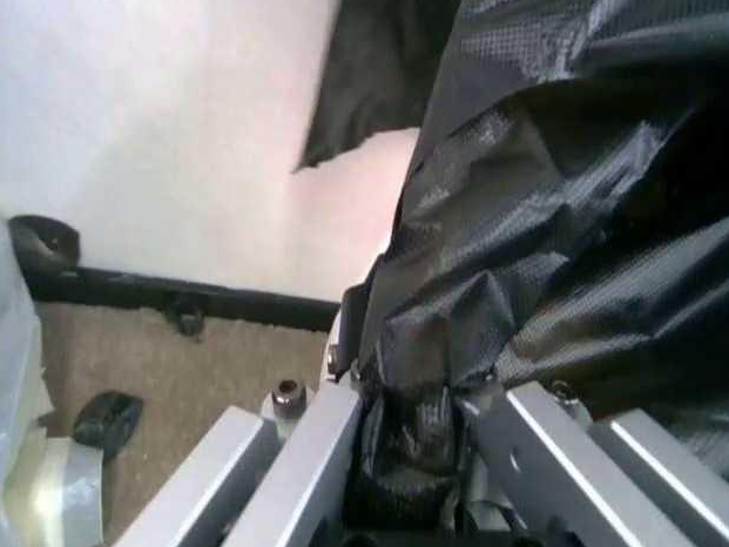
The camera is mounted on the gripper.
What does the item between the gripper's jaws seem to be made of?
Thin, textured plastic
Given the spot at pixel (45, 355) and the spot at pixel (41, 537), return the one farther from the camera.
spot at pixel (45, 355)
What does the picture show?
A gripper with grey metal fingers is holding a shiny black plastic bag above a tan floor, next to a white surface with a dark strip along its base.
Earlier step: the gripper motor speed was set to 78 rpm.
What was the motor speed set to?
The gripper motor speed was set to 78 rpm.
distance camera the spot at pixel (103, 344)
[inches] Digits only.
18.7
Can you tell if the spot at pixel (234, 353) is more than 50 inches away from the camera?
No.
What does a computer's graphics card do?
It processes and renders images so they can be shown on a display.
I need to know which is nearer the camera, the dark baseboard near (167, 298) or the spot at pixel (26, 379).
spot at pixel (26, 379)
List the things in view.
Black plastic bag, gripper fingers, bolts, white surface, dark strip, tan floor, small dark objects, whitish sheet-like material
